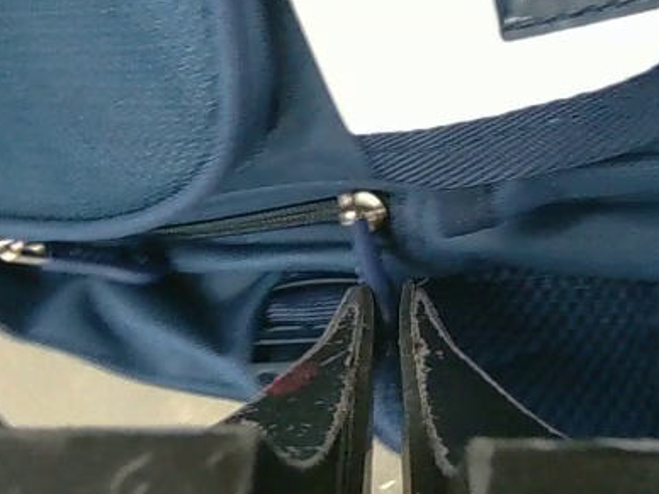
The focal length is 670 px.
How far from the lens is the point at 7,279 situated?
7.71 inches

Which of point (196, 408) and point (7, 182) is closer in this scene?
point (7, 182)

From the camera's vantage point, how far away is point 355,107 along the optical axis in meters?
0.12

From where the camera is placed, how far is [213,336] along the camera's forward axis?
0.577ft

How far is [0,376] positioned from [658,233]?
0.846 ft

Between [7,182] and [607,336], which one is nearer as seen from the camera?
[607,336]

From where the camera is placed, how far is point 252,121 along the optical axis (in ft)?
0.42

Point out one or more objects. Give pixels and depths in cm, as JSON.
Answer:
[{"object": "silver slider", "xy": [362, 207], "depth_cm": 14.1}]

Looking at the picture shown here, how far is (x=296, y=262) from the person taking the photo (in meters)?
0.16

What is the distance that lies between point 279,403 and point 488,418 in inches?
1.04

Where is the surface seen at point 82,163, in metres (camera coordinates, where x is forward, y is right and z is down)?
(0.147, -0.052, -0.018)

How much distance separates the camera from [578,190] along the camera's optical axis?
0.402 feet

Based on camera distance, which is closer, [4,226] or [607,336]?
[607,336]

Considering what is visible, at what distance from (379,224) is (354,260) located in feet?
0.04

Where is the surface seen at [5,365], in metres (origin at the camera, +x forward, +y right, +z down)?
(0.282, -0.127, 0.047)

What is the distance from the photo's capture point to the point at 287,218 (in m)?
0.15

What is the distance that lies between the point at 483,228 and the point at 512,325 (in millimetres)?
23

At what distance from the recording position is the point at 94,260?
17.5cm
